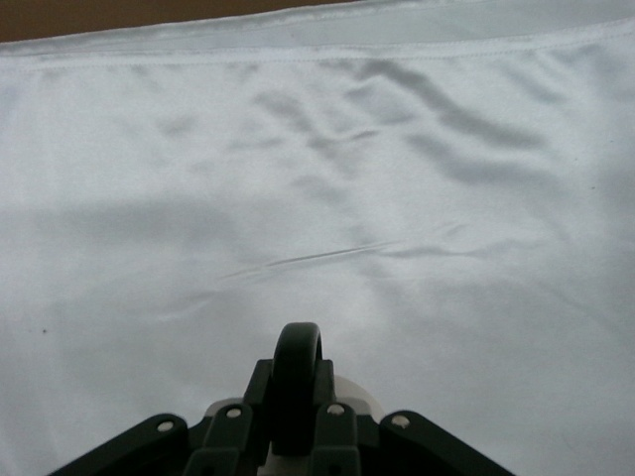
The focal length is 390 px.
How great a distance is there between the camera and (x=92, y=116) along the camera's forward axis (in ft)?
0.88

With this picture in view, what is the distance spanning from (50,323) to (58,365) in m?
0.03

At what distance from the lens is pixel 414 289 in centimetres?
28.4

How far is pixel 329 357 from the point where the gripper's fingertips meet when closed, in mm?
133

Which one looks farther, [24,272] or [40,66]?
[24,272]

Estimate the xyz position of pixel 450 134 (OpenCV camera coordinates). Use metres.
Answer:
(0.092, -0.074, 0.267)

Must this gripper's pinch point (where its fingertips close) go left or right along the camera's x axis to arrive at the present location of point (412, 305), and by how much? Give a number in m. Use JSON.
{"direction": "right", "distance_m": 0.080}

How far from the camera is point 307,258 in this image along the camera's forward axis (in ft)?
0.92

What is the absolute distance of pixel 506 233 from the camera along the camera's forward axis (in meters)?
0.28

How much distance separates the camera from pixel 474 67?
10.25 inches

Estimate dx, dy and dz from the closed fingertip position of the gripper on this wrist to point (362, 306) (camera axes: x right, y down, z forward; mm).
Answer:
(43, -10, 122)

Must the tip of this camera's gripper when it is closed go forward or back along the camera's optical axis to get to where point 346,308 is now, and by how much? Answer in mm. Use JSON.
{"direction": "forward", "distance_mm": 123}

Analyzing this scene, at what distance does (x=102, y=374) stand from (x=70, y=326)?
1.73 inches

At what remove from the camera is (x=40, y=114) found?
0.879ft

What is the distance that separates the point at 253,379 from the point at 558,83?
0.27 meters

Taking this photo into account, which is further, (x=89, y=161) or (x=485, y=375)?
(x=485, y=375)

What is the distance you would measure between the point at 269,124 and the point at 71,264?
0.18 metres

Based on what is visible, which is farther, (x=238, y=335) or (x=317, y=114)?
(x=238, y=335)

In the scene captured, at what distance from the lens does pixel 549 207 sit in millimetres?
274

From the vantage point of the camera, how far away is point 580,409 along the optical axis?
0.30m

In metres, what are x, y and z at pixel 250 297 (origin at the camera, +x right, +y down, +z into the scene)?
(-0.051, 0.043, 0.285)

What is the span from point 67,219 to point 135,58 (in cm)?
12.6

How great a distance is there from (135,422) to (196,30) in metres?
0.30

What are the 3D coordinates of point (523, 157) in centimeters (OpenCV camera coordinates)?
(14.4, -5.8, 26.9)

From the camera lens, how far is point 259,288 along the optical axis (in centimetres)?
28.5
